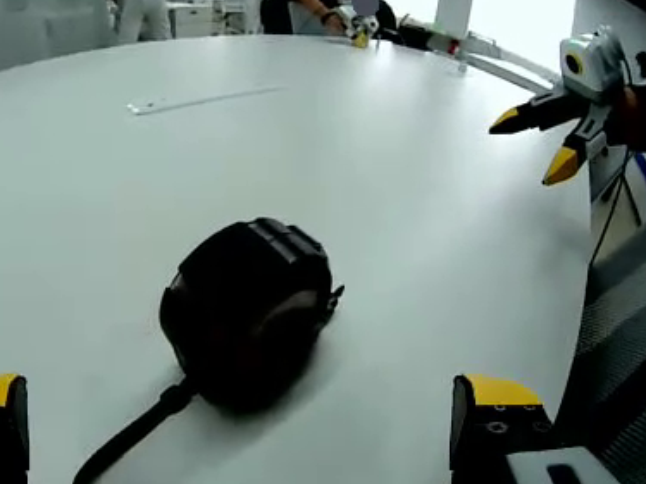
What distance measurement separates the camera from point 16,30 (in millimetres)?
626

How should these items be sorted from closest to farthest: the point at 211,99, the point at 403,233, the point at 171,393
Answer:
the point at 171,393 < the point at 403,233 < the point at 211,99

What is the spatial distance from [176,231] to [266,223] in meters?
0.146

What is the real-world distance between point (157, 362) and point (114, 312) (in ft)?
0.164

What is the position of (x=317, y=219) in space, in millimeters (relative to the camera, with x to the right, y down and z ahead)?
(-5, -21, 337)

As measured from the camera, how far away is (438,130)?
64.1 cm

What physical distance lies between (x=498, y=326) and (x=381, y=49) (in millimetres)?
1580

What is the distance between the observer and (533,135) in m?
0.834

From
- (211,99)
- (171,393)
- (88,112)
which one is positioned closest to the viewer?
(171,393)

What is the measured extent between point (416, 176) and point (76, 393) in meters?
0.427

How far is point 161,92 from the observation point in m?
0.561

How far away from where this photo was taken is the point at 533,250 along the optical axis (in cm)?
37.2

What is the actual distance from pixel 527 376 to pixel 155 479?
25.5 cm

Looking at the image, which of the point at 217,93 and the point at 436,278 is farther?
the point at 217,93

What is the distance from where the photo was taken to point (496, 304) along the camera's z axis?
0.291 meters

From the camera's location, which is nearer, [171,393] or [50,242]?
[171,393]

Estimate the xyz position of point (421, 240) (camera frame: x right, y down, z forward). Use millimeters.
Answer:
(95, -1, 344)

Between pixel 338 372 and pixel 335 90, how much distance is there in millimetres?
646

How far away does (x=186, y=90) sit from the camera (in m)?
0.582

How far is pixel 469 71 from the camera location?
158.7cm

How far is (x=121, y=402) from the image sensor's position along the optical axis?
165mm

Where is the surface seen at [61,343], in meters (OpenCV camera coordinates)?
(-0.159, 0.068, 0.178)

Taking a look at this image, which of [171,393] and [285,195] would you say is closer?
[171,393]
